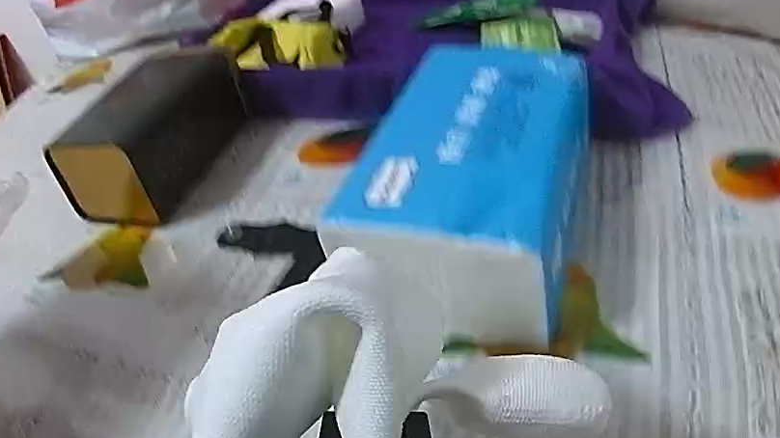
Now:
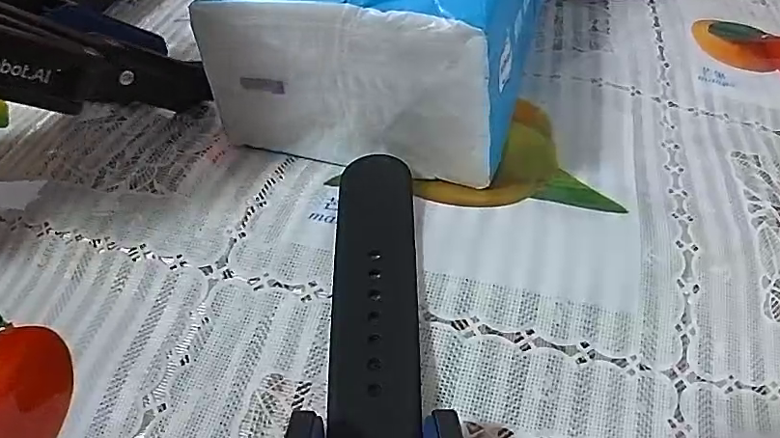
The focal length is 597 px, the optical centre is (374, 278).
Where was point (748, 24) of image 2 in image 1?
[762, 149]
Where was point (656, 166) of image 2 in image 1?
[676, 312]
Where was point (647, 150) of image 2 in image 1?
[670, 300]
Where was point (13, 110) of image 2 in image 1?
[147, 269]
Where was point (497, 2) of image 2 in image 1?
[549, 208]
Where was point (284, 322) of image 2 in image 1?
out of view
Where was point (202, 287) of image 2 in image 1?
hidden
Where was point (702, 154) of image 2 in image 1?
[713, 298]
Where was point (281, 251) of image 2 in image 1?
hidden
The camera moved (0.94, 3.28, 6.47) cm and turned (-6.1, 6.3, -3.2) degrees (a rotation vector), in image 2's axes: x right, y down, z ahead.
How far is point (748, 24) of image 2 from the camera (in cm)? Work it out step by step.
In image 1: (762, 149)
Lens distortion: too large to triangulate
Depth by eye ≈ 24.1 cm
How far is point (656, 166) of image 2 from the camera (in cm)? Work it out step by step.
In image 1: (676, 312)
Lens distortion: too large to triangulate
Depth by eye ≈ 17.5 cm
